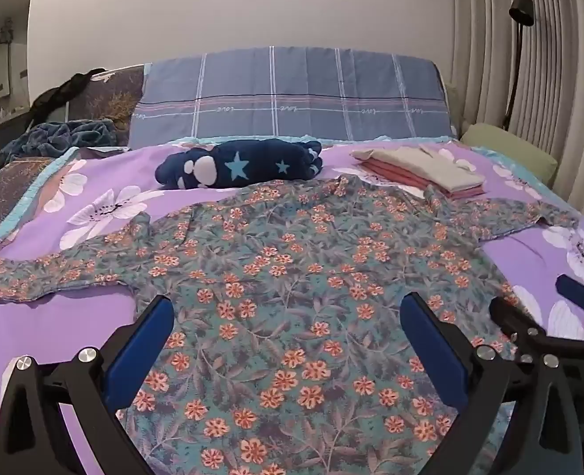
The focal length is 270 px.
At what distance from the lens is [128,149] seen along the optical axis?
722mm

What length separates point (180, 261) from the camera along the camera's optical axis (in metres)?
0.308

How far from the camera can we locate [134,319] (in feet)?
0.779

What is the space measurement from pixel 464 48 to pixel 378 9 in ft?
1.939

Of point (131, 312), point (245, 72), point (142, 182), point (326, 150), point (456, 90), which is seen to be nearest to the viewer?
point (131, 312)

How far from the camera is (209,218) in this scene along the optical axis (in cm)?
39.1

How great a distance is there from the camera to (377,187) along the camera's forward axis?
0.468m

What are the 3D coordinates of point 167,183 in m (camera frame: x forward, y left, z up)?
(0.576, 0.289, 0.121)

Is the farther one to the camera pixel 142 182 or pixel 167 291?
pixel 142 182

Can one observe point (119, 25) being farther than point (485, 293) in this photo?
Yes

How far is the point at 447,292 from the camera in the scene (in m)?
0.272

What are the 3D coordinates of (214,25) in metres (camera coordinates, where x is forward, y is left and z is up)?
(0.981, 0.376, 1.014)

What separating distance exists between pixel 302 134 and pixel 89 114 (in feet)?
3.327

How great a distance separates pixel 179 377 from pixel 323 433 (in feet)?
0.400

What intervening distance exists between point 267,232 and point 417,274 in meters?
0.204

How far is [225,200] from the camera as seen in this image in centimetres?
43.2

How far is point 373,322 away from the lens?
0.809 feet

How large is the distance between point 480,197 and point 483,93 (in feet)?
3.640

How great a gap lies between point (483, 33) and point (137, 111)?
5.917ft

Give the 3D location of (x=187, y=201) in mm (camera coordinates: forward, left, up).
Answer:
(454, 184, 61)

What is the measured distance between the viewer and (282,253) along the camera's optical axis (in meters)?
0.340

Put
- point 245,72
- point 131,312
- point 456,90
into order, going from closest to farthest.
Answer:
1. point 131,312
2. point 245,72
3. point 456,90

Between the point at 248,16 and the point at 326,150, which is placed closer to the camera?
the point at 326,150
